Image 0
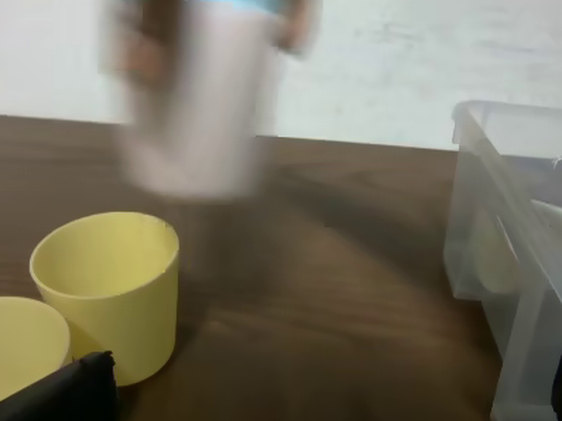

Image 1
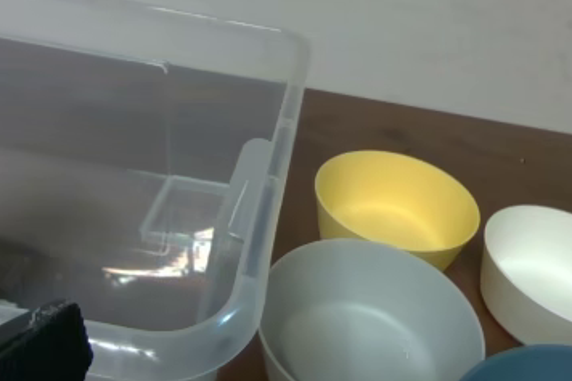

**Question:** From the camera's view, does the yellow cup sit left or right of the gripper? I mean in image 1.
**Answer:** Right.

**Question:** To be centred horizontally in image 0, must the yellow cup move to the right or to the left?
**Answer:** Right.

